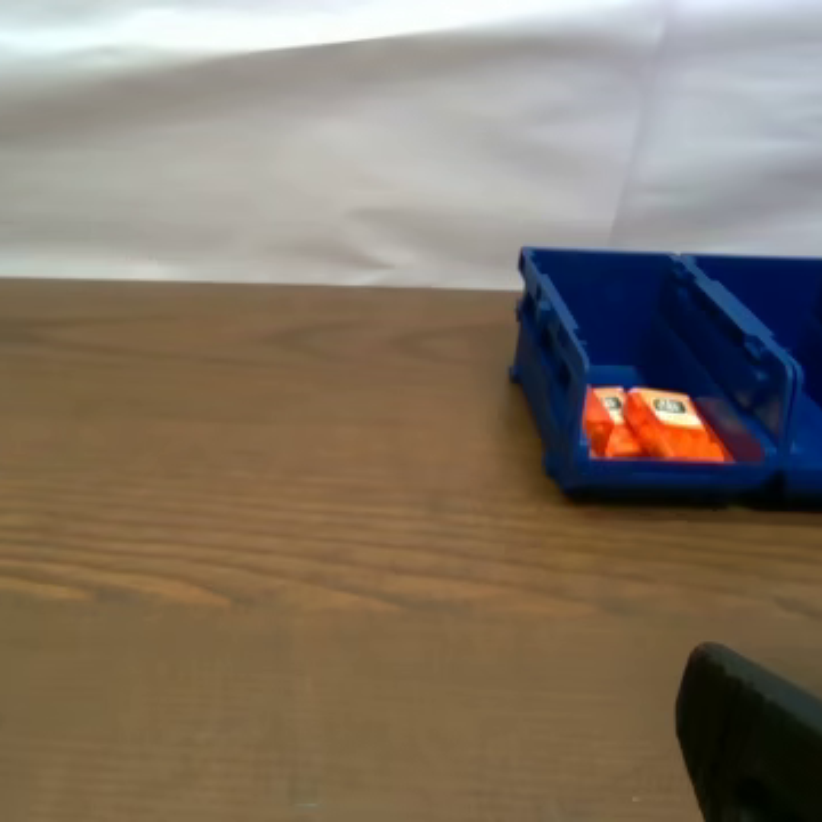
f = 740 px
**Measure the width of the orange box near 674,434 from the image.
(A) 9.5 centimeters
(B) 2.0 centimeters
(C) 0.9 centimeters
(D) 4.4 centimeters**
D

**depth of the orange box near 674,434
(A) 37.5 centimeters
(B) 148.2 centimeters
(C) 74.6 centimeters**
A

